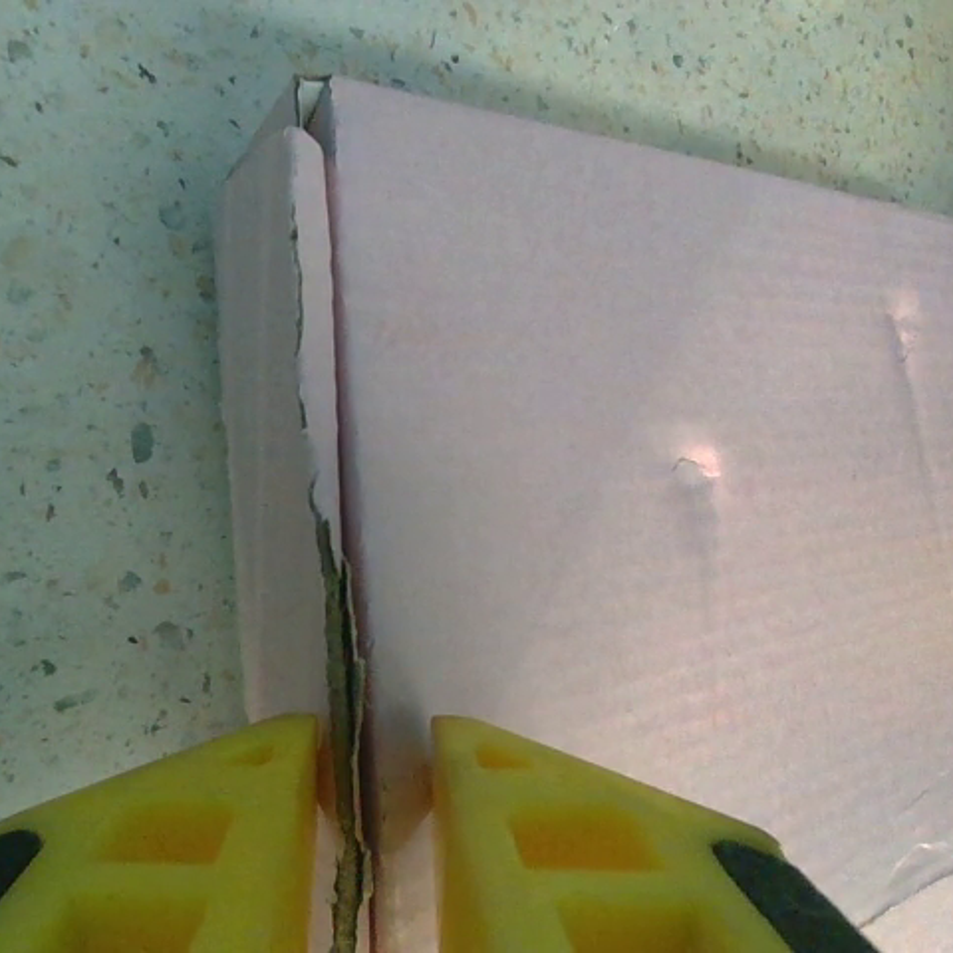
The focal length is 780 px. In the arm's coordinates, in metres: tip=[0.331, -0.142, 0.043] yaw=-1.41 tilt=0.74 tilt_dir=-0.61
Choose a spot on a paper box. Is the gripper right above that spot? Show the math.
Paper box: at (630, 421)
Going straight down, the gripper lands at: (373, 759)
Offset right in the picture ≈ 0.040 m
Offset up in the picture ≈ 0.042 m
Picture right, in the arm's axes = (cos(yaw), sin(yaw)) = (cos(-1.41), sin(-1.41)) = (0.160, -0.987)
Picture up, in the arm's axes = (-sin(yaw), cos(yaw)) = (0.987, 0.160)
Move = offset right × picture right + offset up × picture up = 0.040 × (0.160, -0.987) + 0.042 × (0.987, 0.160) = (0.048, -0.033) m
New position = tip + move = (0.331, -0.142) + (0.048, -0.033) = (0.379, -0.175) m
Distance to move = √(0.048² + (-0.033)²) = 0.058 m
Lined up (within 0.02 m)? 0.058 ≥ 0.02, so no
